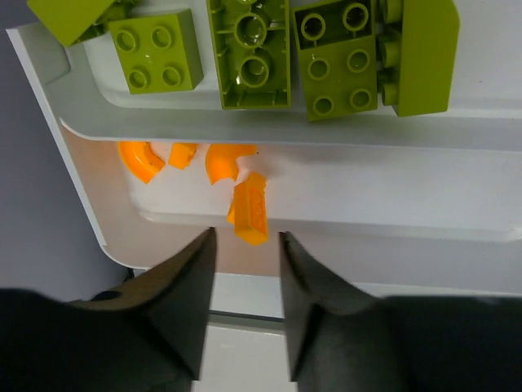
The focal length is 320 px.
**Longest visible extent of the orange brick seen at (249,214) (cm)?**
Looks like 4 centimeters.

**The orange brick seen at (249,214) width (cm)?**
Best guess: 2 centimeters.

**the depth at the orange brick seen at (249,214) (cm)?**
Approximately 17 centimeters.

